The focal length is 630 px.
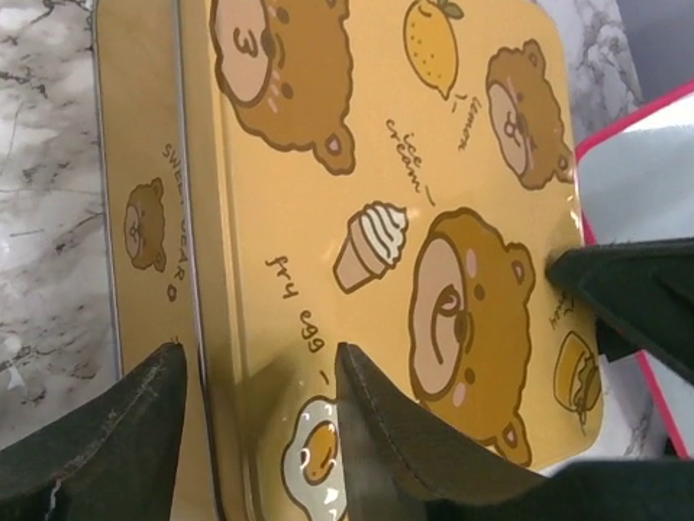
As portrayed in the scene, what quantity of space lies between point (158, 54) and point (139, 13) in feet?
0.058

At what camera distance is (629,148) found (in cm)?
38.5

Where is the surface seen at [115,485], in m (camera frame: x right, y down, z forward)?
(-0.033, 0.032, 0.086)

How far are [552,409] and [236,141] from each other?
164 mm

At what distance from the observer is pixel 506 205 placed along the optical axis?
0.240 metres

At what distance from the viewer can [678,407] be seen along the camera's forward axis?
0.451 m

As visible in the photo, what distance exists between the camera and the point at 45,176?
17.4 cm

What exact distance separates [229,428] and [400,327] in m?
0.066

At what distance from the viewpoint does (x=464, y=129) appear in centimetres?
22.6

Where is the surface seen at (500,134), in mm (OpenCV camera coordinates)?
(57, -47, 243)

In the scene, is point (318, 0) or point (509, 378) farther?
point (509, 378)

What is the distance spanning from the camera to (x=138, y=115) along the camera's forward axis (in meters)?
0.170

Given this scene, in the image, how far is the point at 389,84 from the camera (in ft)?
0.658

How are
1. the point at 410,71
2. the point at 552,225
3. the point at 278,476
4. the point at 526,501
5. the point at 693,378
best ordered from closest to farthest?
the point at 526,501 → the point at 278,476 → the point at 410,71 → the point at 693,378 → the point at 552,225

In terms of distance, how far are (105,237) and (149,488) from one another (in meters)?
0.098

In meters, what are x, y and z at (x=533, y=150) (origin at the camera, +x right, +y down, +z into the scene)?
(0.074, -0.044, 0.258)

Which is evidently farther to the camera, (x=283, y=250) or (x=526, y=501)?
(x=283, y=250)

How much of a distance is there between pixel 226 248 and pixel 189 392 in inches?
1.46

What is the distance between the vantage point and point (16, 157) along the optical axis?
0.169 meters

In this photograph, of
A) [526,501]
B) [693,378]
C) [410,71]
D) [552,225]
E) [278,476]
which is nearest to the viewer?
[526,501]

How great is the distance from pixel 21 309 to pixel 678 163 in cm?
37.2

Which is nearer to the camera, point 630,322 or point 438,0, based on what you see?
point 438,0

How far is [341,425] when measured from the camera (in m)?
0.146
